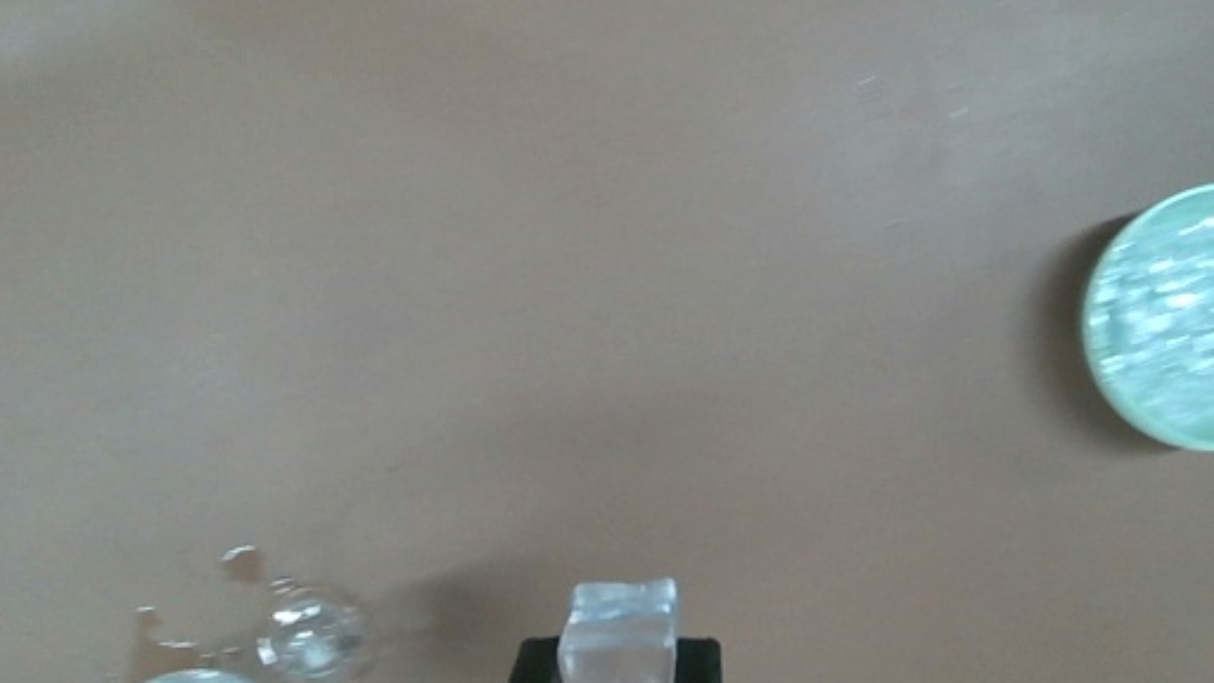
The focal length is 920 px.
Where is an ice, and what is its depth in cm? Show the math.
Pixel: (617, 646)
Opposite edges: (560, 671), (672, 671)
Size in pixels = 672 - 560 = 112 px
Actual size ≈ 1.8 cm
Depth = focal length · actual size / size in pixels = 920 · 1.8 / 112 = 14.8 cm
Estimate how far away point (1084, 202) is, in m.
0.508
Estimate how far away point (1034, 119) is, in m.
0.506
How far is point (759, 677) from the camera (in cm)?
54.8
